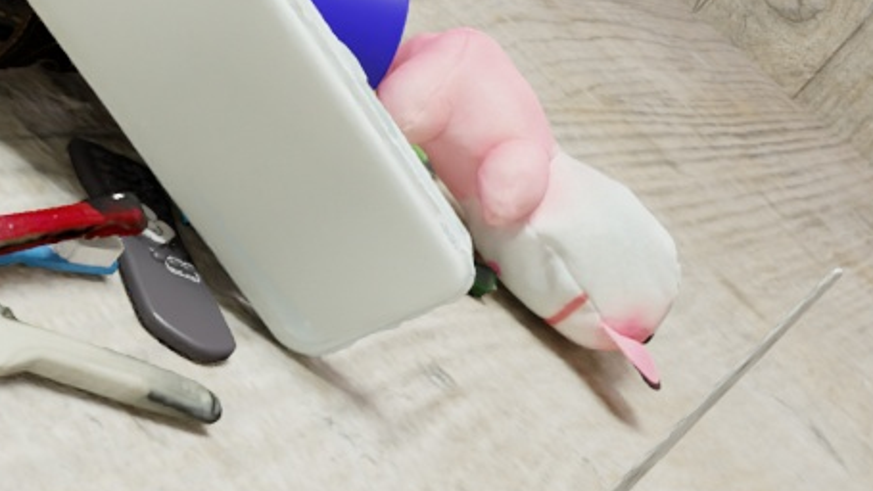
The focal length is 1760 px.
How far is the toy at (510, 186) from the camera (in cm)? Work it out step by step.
Edge pixels: (383, 78), (661, 386)
Actual span ≈ 22.2 cm
Apparent span = √((661 - 383)² + (386 - 78)²) = 415 px
Distance from the camera = focal length × actual span / apparent span = 1760 × 22.2 / 415 = 94.1 cm
